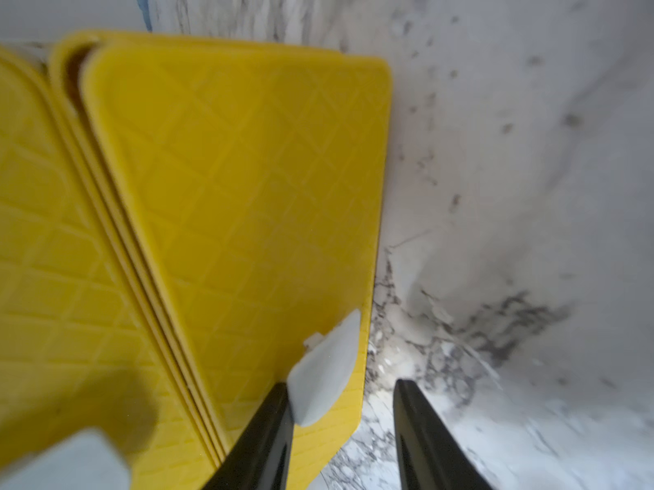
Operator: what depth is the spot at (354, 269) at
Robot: 10.3 centimeters
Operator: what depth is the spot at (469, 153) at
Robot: 7.3 centimeters
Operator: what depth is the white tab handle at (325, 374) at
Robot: 10.1 centimeters
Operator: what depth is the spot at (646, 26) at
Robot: 4.4 centimeters
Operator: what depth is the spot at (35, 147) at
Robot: 5.0 centimeters
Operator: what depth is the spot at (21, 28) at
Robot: 20.5 centimeters
